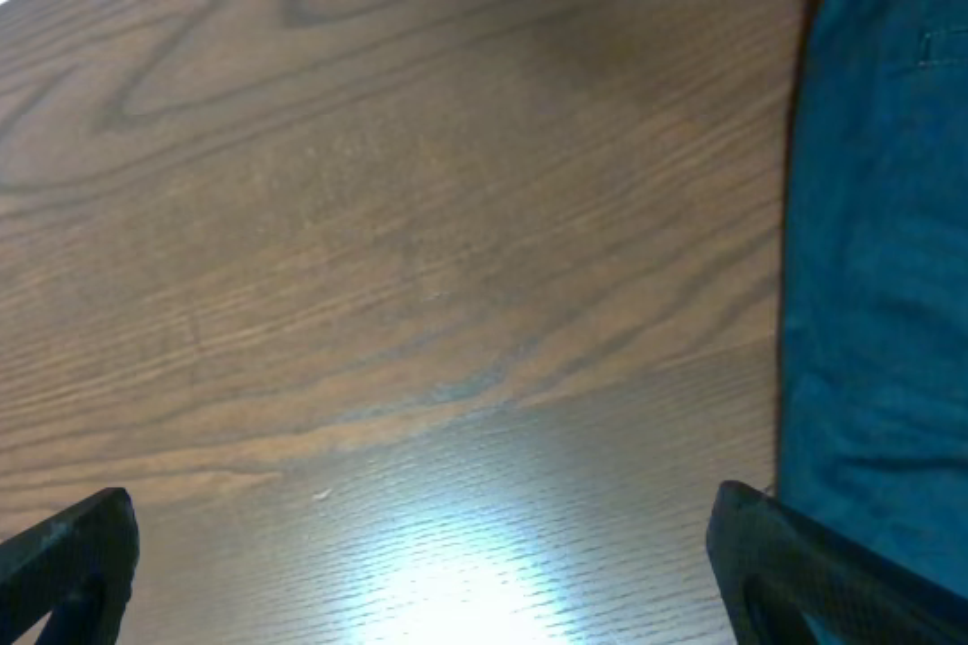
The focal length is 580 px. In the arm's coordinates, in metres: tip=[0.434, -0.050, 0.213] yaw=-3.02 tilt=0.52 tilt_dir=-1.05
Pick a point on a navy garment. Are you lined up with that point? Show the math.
Navy garment: at (886, 459)
Going straight down, the gripper lands at: (509, 403)
Error right in the image ≈ 0.172 m
Error up in the image ≈ -0.020 m
Image right, in the arm's axes = (cos(yaw), sin(yaw)) = (cos(-3.02), sin(-3.02)) = (-0.993, -0.121)
Image up, in the arm's axes = (-sin(yaw), cos(yaw)) = (0.121, -0.993)
Move = error right × image right + error up × image up = 0.172 × (-0.993, -0.121) + (-0.020) × (0.121, -0.993) = (-0.173, -0.001) m
Target = tip + move = (0.434, -0.050) + (-0.173, -0.001) = (0.261, -0.051) m
Length of the move = √((-0.173)² + (-0.001)²) = 0.173 m
Lined up (within 0.02 m)? 0.173 ≥ 0.02, so no
